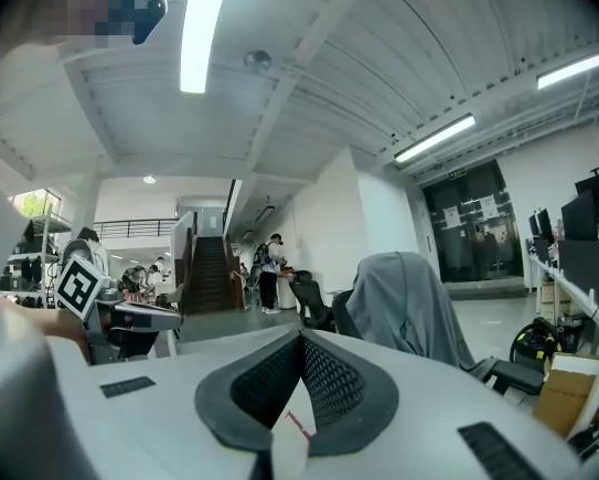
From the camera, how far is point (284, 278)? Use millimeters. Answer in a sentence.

Along the camera's viewing axis, point (284, 278) is 3433 millimeters out.

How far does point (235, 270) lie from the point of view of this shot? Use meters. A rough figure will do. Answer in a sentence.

Point (235, 270) lies at roughly 4.07 meters from the camera.

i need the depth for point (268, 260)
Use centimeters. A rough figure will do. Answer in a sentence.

Point (268, 260) has a depth from the camera of 321 centimeters.

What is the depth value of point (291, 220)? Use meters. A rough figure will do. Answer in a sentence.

From where the picture was taken, point (291, 220) is about 4.12 meters away.

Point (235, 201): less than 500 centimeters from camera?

yes

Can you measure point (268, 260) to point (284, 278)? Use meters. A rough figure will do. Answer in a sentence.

Measured point to point, point (268, 260) and point (284, 278) are 0.54 meters apart.

